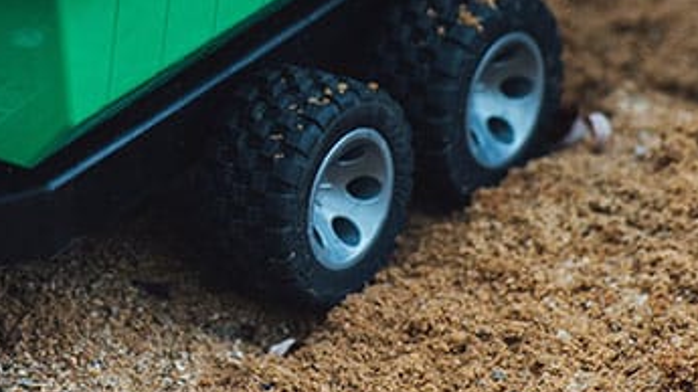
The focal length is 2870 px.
> Estimate the distance that separates the toy dump truck located at (146, 39) and the black rubber tire located at (298, 182). Use inches.
3.3 inches
